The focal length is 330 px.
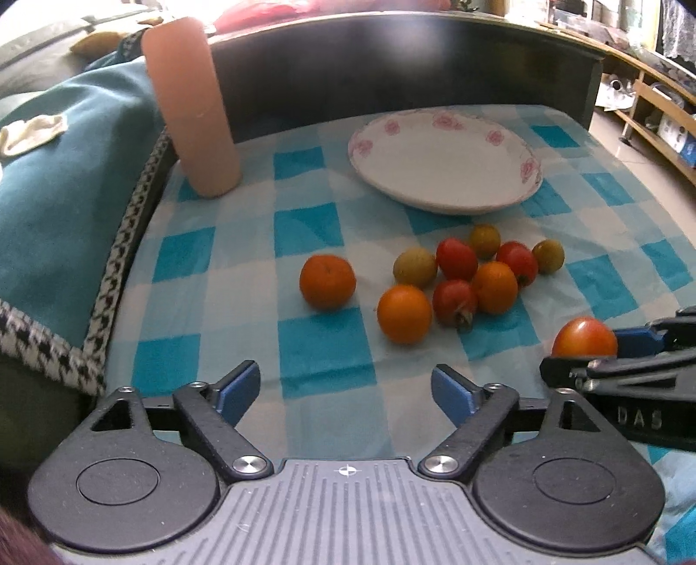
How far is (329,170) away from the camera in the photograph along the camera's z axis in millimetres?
312

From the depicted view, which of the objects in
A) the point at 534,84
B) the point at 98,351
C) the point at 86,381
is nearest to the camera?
the point at 86,381

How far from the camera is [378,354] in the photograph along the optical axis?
0.191 metres

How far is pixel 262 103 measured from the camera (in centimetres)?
33.5

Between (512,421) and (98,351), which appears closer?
(512,421)

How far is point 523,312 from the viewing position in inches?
7.73

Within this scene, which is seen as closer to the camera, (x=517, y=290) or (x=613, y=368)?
(x=613, y=368)

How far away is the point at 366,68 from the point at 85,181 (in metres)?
0.319

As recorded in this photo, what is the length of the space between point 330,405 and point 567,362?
0.433 feet

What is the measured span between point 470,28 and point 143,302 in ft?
1.488

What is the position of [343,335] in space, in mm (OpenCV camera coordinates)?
(-2, 25, 201)

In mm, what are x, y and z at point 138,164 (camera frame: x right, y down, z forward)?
(-219, -137, 271)

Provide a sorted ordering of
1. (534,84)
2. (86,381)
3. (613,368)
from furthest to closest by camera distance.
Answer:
(534,84) → (86,381) → (613,368)

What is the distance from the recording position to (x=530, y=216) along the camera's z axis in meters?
0.250

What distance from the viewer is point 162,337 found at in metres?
0.208

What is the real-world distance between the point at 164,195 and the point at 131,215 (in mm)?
73

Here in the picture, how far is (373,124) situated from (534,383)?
0.281 m

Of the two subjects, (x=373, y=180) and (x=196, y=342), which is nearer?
(x=196, y=342)

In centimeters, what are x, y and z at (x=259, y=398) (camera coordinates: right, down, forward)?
(-5.2, 6.1, 17.9)

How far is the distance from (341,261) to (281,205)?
115mm

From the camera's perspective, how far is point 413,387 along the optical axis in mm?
177

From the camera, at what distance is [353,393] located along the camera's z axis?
17.8 cm

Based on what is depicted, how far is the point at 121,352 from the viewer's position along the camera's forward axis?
7.86 inches
